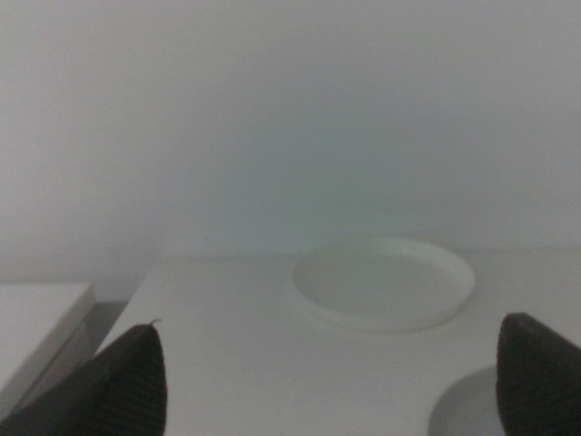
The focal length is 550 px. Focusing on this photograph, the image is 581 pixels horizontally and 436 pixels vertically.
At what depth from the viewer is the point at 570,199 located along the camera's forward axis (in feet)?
2.078

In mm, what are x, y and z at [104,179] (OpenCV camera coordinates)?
(-214, -44, 644)

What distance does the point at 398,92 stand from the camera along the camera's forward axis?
0.599 m

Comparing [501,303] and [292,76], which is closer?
[501,303]

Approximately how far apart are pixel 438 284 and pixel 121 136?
38.7 cm

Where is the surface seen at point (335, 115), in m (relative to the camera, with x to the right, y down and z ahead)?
(0.051, -0.114, 0.609)

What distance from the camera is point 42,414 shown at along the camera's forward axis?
0.083 m

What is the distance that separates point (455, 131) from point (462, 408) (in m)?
0.324

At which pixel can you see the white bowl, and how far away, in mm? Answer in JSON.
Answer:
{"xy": [384, 281], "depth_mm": 595}

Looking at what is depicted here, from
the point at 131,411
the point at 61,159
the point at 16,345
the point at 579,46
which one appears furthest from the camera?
the point at 61,159

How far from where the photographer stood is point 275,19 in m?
0.580

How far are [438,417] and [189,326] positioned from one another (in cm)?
24.8

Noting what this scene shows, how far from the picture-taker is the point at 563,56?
22.80 inches

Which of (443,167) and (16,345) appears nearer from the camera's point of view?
(16,345)

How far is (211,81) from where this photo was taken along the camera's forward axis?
0.603 metres

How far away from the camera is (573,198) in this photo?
24.91 inches

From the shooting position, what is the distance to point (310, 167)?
0.630m

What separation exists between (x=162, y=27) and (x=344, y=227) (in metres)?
0.298
